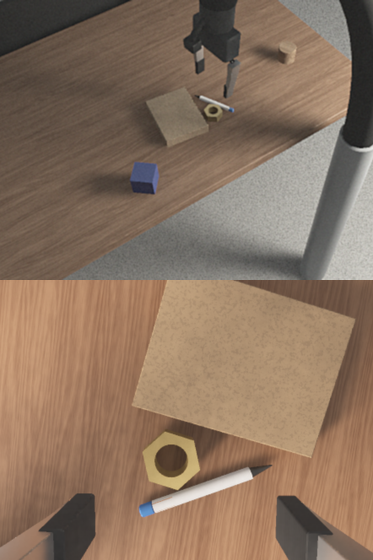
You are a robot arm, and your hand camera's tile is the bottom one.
Is the camera more than 10 cm away from the box near (242, 360)? Return JSON.
Answer: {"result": true}
From this vantage point, how far off is the point at (142, 556) (cm)? Return JSON.
Answer: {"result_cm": 25.6}
What's the 3D distance the nut near (164, 474) to the pen near (200, 490) (cm)? Return JSON.
Answer: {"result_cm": 3.2}
